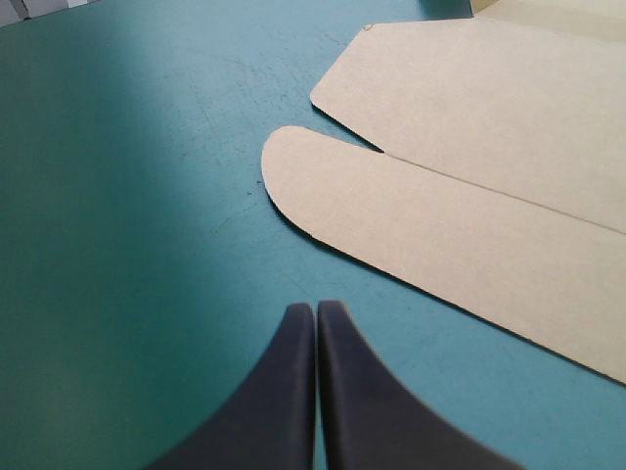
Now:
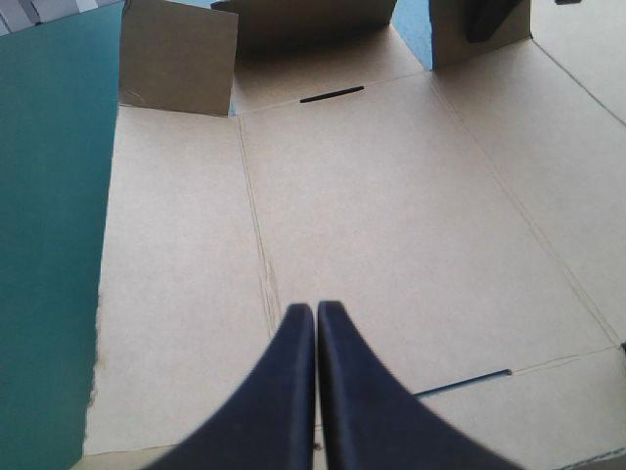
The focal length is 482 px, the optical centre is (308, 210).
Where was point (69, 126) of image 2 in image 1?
[57, 123]
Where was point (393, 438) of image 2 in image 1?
on the gripper
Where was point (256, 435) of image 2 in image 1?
on the gripper
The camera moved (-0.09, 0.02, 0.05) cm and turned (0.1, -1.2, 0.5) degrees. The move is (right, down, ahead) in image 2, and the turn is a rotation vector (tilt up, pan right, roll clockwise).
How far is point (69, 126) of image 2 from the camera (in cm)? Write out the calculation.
In image 1: (57, 123)
Lens distortion: small
With the camera's turn undone = (57, 123) rotated by (-0.1, 1.2, -0.5) degrees = (69, 127)
Shift in y = 127 - 126 = 1 px, too small to triangulate
Depth ≈ 47.2 cm
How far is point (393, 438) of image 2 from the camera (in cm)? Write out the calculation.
In image 1: it moves with the camera, so can't triangulate
Depth ≈ 6.4 cm
